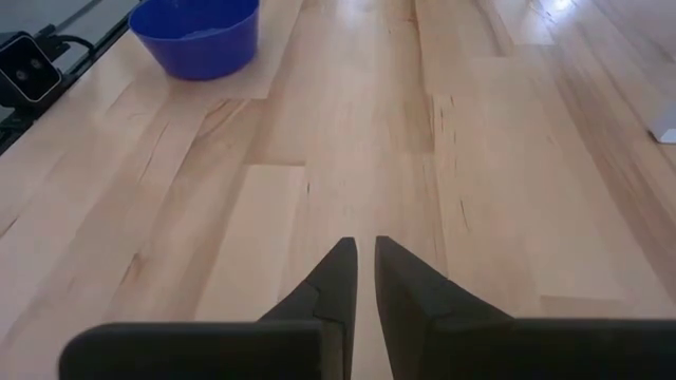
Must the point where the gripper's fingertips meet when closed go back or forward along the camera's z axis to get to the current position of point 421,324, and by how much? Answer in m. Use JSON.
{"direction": "back", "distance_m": 0.042}

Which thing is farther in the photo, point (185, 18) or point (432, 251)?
point (185, 18)

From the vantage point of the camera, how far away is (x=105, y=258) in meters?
0.205

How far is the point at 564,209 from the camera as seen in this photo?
21.6 centimetres

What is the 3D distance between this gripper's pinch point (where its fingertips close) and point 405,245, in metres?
0.100

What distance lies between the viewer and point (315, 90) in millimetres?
305

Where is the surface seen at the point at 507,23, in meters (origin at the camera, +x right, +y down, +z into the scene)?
(0.185, -0.184, 0.371)

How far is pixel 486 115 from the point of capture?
0.275 m

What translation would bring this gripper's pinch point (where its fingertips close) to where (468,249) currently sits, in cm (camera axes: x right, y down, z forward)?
(6.6, 1.4, 9.1)

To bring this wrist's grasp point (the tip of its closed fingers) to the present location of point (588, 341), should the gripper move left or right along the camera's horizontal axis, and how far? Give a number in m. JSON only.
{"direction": "right", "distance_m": 0.016}

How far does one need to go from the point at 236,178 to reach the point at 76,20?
0.339m

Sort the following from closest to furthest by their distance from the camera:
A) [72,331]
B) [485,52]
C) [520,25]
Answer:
[72,331] < [485,52] < [520,25]

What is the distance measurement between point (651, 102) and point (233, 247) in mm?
344

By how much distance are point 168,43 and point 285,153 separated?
0.458ft

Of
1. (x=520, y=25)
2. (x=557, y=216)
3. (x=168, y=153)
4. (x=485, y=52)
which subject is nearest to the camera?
(x=557, y=216)

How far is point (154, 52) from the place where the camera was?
29.8 cm

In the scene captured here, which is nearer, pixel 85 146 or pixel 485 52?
pixel 85 146

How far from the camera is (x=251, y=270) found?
197mm

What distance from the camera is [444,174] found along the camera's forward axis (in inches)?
9.36

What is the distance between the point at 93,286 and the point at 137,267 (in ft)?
0.081

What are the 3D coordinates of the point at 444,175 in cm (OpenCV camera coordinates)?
(7.4, -1.2, 23.7)

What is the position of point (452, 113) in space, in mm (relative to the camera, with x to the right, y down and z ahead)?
(94, -65, 279)

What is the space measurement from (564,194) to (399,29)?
0.245 m

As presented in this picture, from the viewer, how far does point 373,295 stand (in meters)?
0.185

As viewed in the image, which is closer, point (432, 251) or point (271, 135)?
point (432, 251)

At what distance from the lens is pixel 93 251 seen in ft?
0.683

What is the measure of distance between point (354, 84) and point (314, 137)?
0.076m
